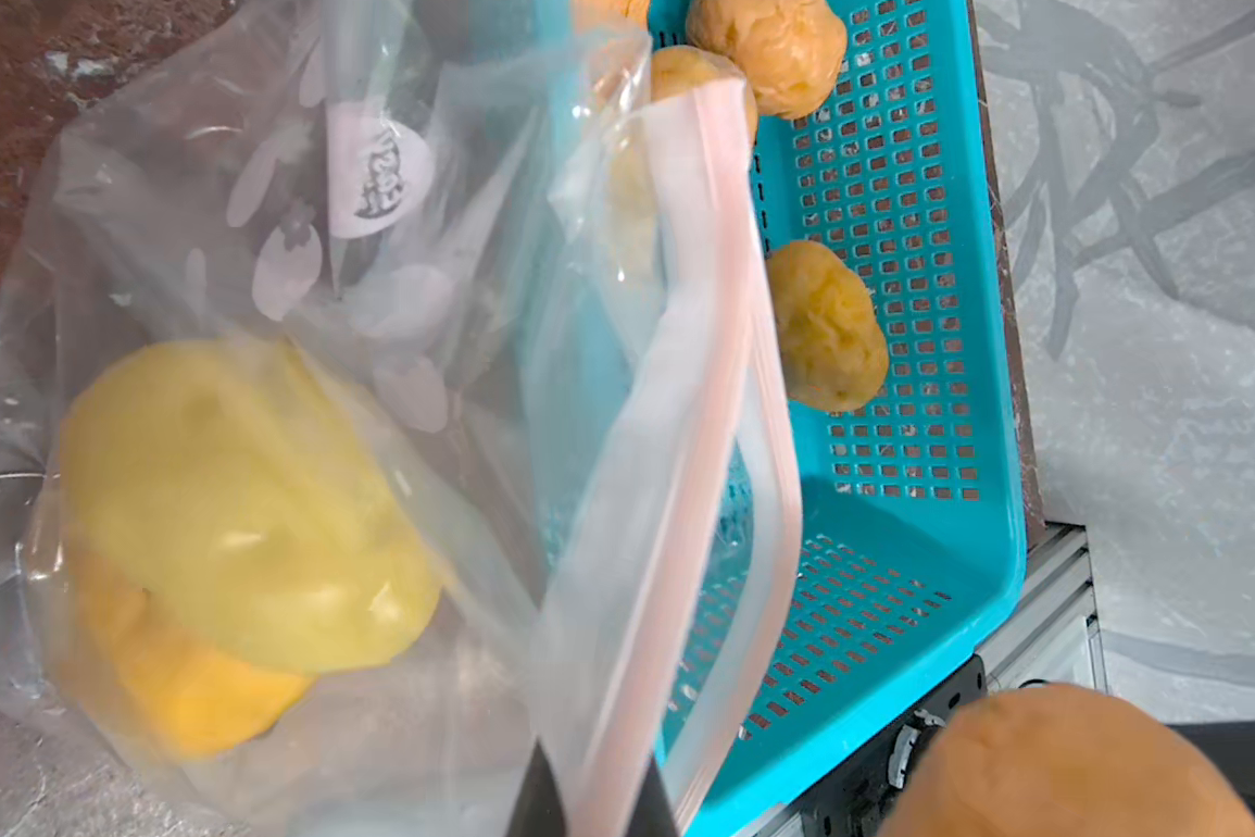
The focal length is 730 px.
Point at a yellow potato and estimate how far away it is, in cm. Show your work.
Position in the image: (833, 347)
Opposite edges: (816, 243), (842, 411)
Apparent size = √((842 − 816)² + (411 − 243)²) = 170 px
Actual size ≈ 8.3 cm
Distance from the camera = focal length × actual size / apparent size = 730 × 8.3 / 170 = 35.6 cm
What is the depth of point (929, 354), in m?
0.387
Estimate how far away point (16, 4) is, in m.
0.228
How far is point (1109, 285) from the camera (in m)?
0.619
